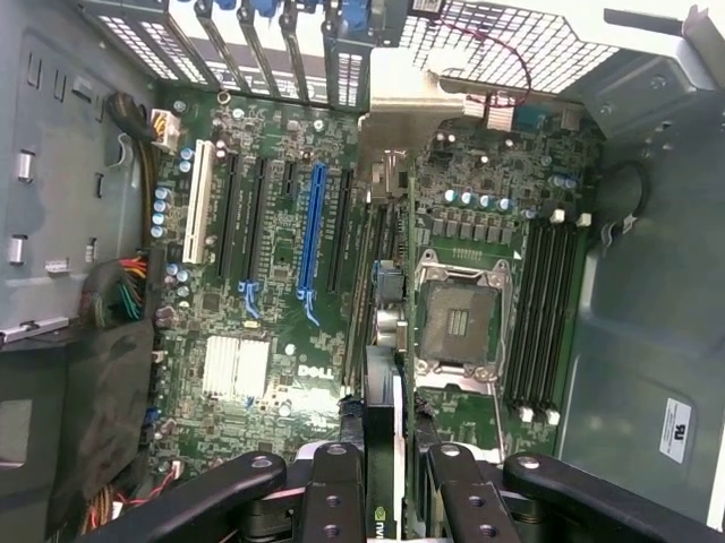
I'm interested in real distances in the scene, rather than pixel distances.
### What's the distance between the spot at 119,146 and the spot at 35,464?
7.2 inches

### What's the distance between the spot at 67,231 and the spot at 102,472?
5.6 inches

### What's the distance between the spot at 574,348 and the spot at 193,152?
12.4 inches

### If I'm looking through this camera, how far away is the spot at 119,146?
10.9 inches

